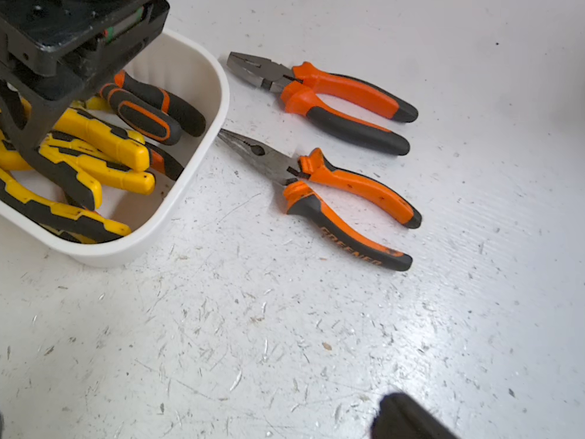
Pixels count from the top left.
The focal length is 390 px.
Q: If I'm looking through this camera, how far away is the point at (338, 58)? A rough figure will do.
A: The point at (338, 58) sits about 376 mm away.
Q: is the point at (243, 0) behind the point at (27, 387) depth-wise
A: yes
Q: Please determine how far apart the point at (392, 86) and the point at (338, 58) are. A rough figure will do.
A: approx 53 mm
Q: What distance is there between the point at (291, 215) and the point at (243, 0)? A rough figure will do.
A: Roughly 217 mm.
Q: Tell me the distance between the point at (27, 387) and the point at (192, 20). A rough figure will do.
A: Around 314 mm, point to point.
Q: depth from camera for the point at (192, 20)
A rough figure will do.
A: It's roughly 352 mm from the lens.
Q: Compared with the point at (203, 385), is the point at (392, 86) farther from the camera?
A: yes
